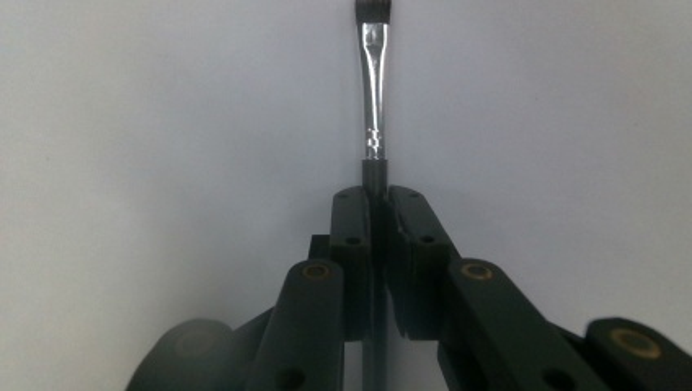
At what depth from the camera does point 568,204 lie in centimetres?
10.8

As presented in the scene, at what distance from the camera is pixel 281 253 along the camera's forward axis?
11.3 cm

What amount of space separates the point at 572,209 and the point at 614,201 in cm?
1.3

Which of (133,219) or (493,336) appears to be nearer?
(493,336)

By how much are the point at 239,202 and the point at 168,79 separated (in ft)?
0.148

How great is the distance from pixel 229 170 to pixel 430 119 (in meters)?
0.065

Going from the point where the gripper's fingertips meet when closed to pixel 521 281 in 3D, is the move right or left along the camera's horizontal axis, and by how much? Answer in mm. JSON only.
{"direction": "right", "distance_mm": 46}

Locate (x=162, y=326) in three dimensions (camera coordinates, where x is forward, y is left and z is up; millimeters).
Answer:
(116, 60, -43)

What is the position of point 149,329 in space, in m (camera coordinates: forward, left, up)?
(0.116, 0.065, -0.045)

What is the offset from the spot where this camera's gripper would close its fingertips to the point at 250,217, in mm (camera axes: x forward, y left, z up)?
(0, 39, -1)

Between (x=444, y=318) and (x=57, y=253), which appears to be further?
(x=57, y=253)

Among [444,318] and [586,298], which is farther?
[586,298]

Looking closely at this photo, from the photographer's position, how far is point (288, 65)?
110mm

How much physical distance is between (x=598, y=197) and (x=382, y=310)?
2.95 inches

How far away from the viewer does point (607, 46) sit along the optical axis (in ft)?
0.346

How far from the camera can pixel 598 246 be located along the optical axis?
108mm

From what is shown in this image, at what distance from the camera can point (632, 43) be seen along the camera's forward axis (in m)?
0.105

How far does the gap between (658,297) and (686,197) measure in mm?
31

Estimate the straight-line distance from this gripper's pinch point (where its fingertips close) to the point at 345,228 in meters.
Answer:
0.038

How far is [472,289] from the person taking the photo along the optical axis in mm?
62

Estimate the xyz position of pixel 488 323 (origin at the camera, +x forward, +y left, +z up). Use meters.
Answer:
(0.054, -0.022, -0.020)

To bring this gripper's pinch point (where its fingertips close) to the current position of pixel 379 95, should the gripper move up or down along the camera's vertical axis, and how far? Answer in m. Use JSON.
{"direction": "up", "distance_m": 0.037}

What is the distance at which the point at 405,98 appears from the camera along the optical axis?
0.357ft

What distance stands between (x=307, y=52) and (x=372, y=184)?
0.046m

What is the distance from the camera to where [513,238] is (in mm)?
109
